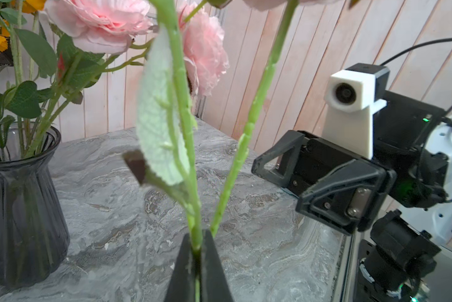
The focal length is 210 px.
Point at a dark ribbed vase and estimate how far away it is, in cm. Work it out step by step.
Location: (28, 230)
Edge pixels: (8, 135), (25, 286)
Span in pixels = sqrt((25 - 8)^2 + (286 - 135)^2) = 152 px
True span ≈ 20.8 cm
Distance = focal length * true span / span in pixels = 210 * 20.8 / 152 = 28.7 cm
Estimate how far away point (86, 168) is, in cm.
54.5
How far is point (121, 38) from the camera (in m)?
0.154
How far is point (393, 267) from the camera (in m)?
0.399
